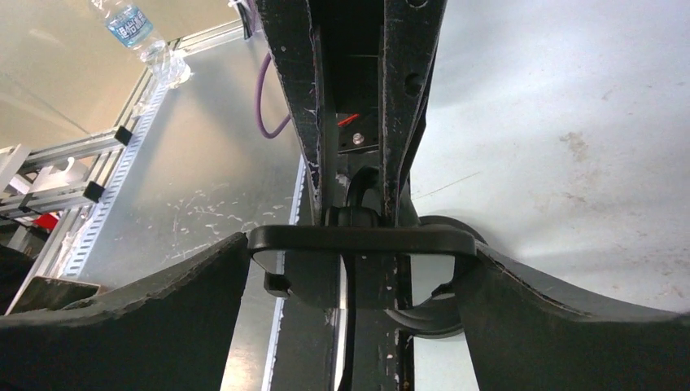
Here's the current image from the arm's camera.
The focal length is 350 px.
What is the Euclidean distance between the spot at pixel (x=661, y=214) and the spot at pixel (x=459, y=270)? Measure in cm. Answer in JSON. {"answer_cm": 27.3}
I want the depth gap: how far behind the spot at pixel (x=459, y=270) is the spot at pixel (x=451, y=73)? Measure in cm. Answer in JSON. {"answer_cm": 33.0}
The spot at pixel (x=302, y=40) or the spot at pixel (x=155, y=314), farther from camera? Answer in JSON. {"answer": "spot at pixel (x=302, y=40)"}
